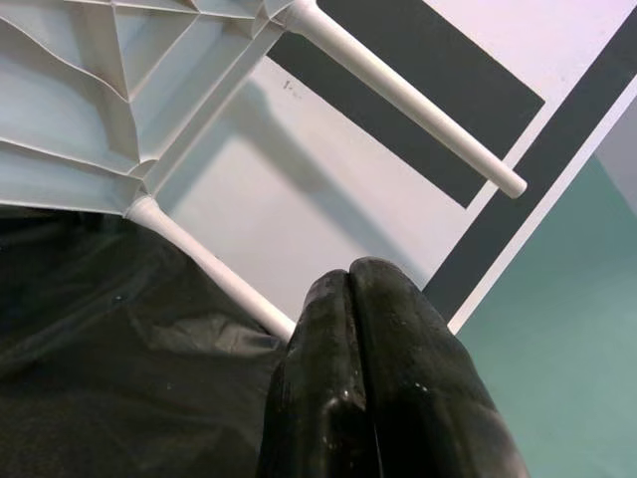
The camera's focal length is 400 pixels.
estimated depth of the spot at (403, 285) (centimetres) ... 8
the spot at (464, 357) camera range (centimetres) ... 6
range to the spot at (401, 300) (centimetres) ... 7
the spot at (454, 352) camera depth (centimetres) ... 6
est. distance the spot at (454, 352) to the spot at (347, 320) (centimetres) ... 2
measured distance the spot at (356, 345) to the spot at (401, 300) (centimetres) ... 1
